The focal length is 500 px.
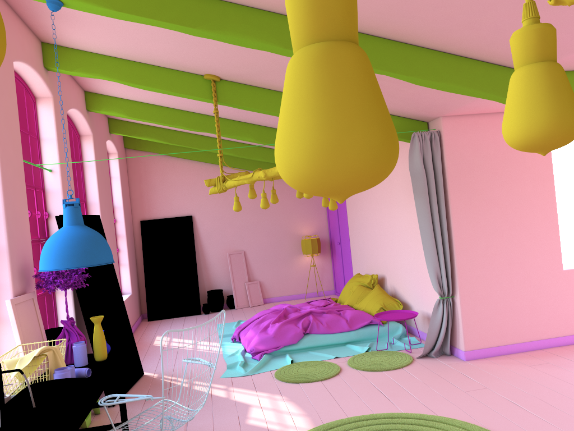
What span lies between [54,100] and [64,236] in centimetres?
298

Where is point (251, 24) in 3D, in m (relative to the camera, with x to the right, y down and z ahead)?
(-0.28, -1.53, 3.88)

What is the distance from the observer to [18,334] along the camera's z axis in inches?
155

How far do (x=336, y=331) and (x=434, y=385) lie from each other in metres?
2.15

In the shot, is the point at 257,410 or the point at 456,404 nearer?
the point at 456,404

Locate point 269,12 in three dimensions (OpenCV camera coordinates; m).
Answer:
(-0.14, -1.63, 3.90)

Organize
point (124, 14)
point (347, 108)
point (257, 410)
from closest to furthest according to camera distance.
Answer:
1. point (347, 108)
2. point (124, 14)
3. point (257, 410)

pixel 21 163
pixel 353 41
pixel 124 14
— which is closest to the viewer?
pixel 353 41

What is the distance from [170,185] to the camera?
1130cm

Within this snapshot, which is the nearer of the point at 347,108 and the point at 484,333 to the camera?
the point at 347,108

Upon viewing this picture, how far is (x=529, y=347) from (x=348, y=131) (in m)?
6.60

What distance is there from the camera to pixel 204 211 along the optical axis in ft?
37.4

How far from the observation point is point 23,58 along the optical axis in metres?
4.87

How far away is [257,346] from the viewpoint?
276 inches

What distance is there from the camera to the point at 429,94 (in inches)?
206

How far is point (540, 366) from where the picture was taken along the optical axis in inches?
217

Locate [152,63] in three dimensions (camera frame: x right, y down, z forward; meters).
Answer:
(-1.54, -1.80, 5.68)

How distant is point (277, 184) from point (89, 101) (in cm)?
510

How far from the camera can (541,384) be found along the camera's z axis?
16.3ft

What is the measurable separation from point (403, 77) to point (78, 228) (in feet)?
9.23

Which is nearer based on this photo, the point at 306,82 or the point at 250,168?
the point at 306,82

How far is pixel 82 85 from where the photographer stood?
7.17 m

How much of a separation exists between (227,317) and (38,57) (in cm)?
633
